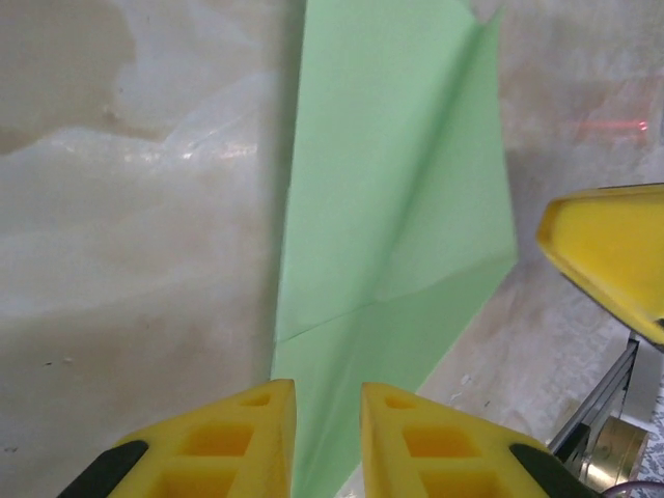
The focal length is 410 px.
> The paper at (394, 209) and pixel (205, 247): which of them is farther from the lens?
the paper at (394, 209)
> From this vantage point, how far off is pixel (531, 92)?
about 7.5 inches
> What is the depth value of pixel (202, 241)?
about 3.8 inches
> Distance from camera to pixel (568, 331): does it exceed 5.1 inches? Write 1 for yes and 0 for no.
1
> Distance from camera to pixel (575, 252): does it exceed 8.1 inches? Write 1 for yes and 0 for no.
0
